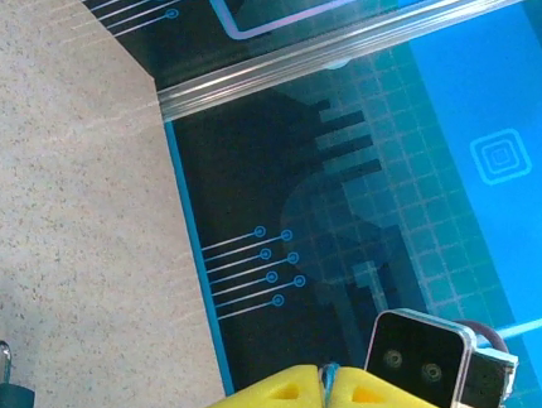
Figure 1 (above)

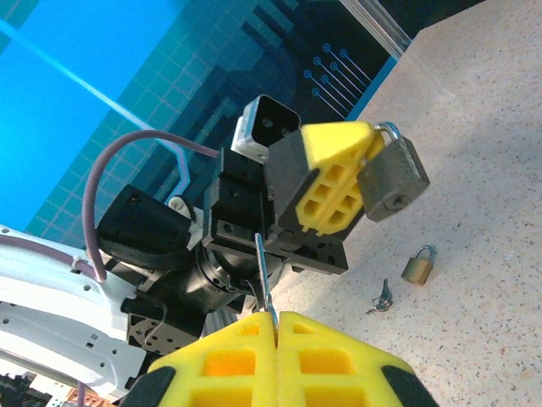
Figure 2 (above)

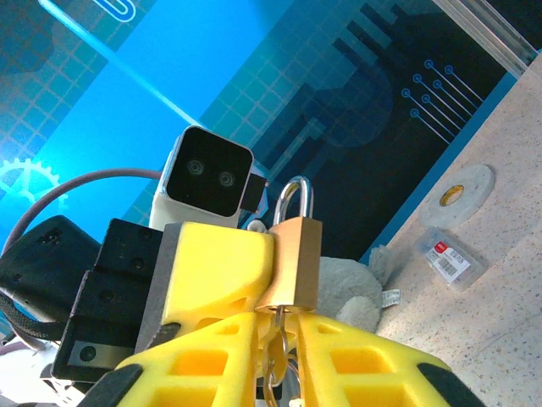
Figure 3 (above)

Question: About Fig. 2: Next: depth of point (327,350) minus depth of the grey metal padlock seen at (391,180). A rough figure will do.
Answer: -0.07 m

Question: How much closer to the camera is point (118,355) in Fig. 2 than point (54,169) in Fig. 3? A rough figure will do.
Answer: 0.21 m

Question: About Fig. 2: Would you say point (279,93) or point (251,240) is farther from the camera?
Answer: point (279,93)

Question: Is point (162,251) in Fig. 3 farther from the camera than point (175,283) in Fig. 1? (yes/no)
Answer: no

